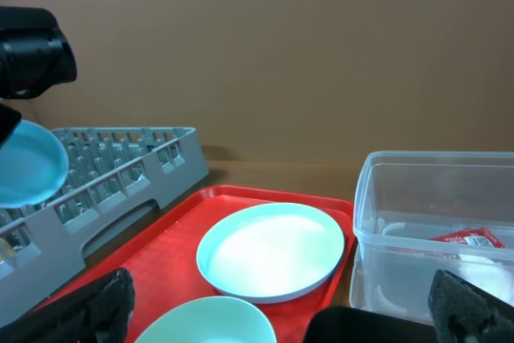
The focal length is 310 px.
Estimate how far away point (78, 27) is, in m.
0.708
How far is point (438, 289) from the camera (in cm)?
9.1
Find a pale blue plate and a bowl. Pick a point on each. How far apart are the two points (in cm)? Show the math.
Pale blue plate: at (23, 176), depth ≈ 37.4 cm
Bowl: at (213, 319), depth ≈ 27.7 cm
Offset in the image plane ≈ 28.4 cm
Depth offset = 37.4 - 27.7 = 9.7 cm
Straight-line distance = √(offset in the image plane² + depth offset²) = √(28.4² + 9.7²) = 30.0 cm
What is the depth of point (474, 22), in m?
0.455
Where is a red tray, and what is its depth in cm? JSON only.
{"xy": [156, 255], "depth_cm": 42.1}
